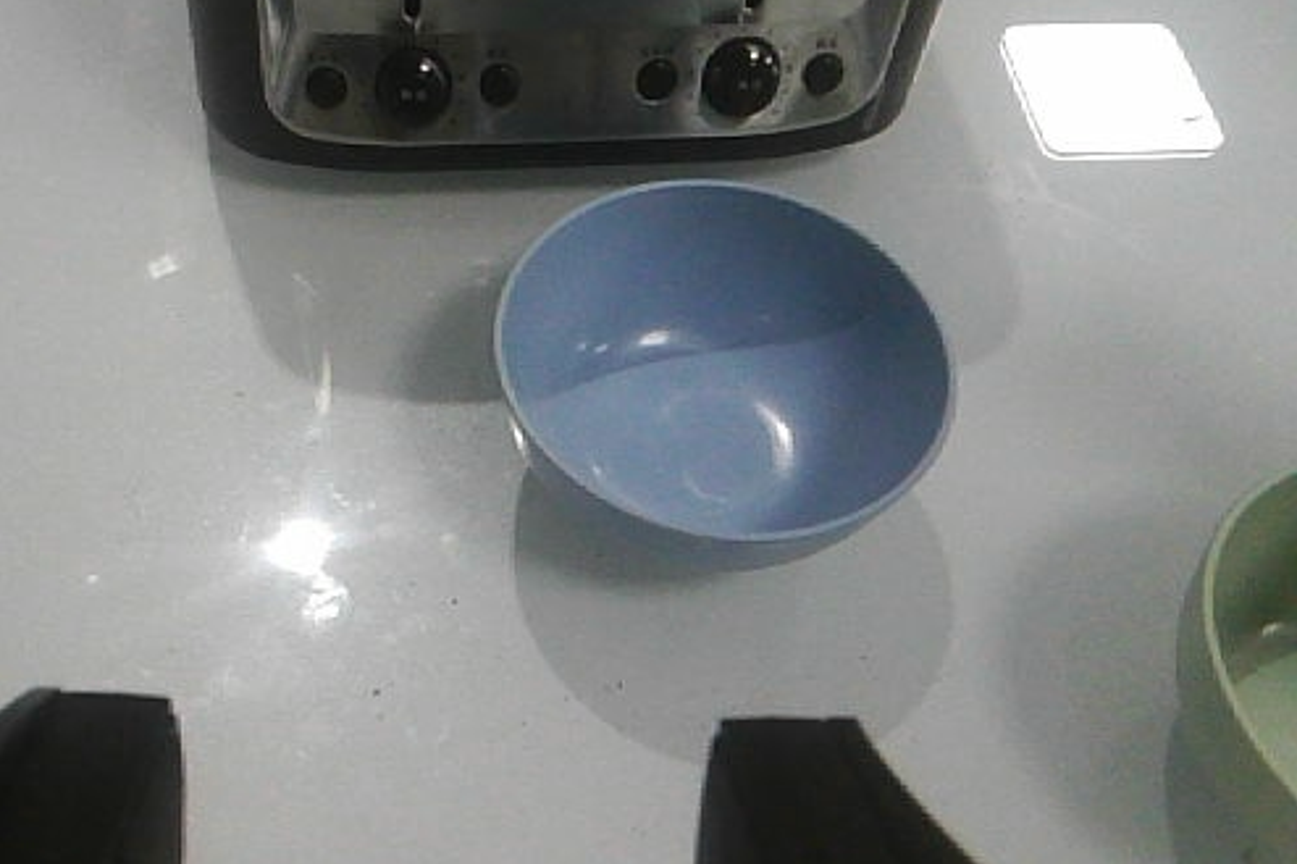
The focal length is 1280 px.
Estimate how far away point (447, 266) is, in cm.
47.1
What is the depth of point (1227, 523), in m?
0.343
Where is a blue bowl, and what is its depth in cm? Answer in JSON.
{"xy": [725, 368], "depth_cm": 43.7}
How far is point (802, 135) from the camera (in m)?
0.477
